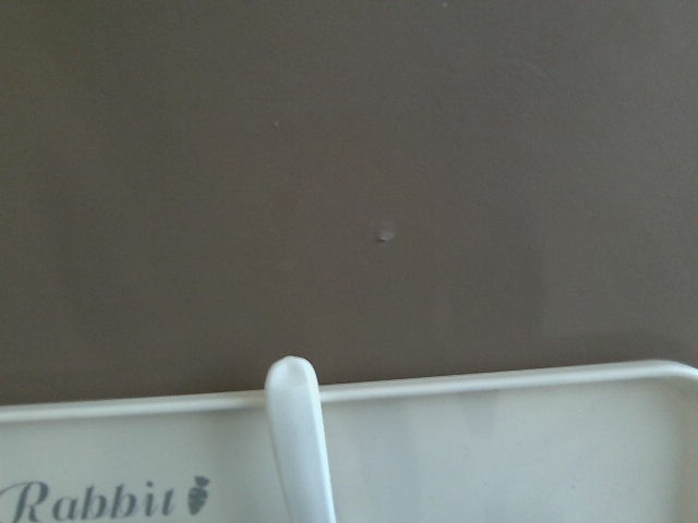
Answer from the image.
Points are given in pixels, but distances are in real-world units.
Between the spot at pixel (305, 274) and the spot at pixel (183, 446), the distance is 0.080 meters.
The spot at pixel (428, 490) and the spot at pixel (33, 45) are 0.202 meters apart.
The distance from the camera to the spot at pixel (305, 174) is 0.165 meters.
Measured from the camera, the spot at pixel (393, 85) is 0.158 meters away.
Of the pair the spot at pixel (428, 490) and the spot at pixel (33, 45), the one farther out is the spot at pixel (428, 490).
From where the picture was taken, the spot at pixel (305, 274) is about 0.172 meters away.
